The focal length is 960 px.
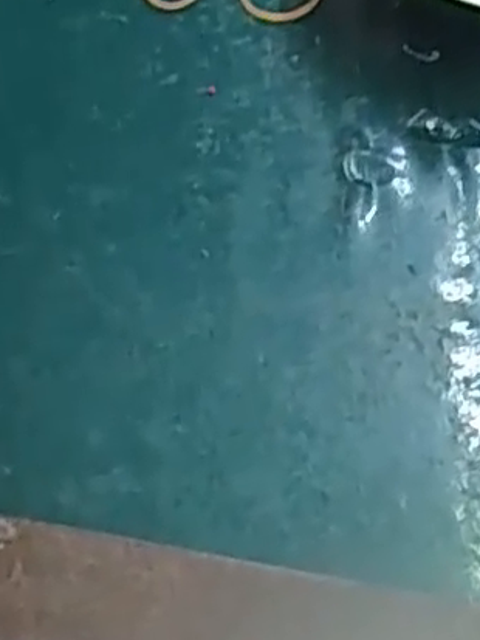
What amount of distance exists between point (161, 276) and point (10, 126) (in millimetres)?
79

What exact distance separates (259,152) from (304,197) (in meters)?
0.023

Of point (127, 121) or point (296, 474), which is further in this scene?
point (127, 121)

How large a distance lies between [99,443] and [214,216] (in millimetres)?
86

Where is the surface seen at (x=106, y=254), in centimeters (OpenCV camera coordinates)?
(-4.3, -2.1, 31.7)

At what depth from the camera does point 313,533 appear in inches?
10.83

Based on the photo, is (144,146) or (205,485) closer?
(205,485)

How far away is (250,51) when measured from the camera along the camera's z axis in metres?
0.352

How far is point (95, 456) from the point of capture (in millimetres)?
284

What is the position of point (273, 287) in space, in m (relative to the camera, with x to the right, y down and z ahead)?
(0.011, -0.010, 0.311)

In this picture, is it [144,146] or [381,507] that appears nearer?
[381,507]

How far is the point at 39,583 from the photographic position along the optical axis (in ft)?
0.829

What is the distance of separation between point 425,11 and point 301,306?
4.87 inches

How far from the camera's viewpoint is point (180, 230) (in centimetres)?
31.9

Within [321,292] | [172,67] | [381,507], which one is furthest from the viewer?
[172,67]

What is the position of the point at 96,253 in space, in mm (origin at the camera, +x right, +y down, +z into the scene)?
(-46, -21, 317)

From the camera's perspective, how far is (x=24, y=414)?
0.954ft

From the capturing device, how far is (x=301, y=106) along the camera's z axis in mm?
341

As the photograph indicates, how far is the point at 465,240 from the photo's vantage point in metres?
0.317

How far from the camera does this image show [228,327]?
0.993 feet

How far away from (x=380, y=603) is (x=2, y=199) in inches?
7.08

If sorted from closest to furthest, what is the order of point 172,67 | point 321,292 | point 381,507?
point 381,507, point 321,292, point 172,67

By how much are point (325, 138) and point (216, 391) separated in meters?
0.100
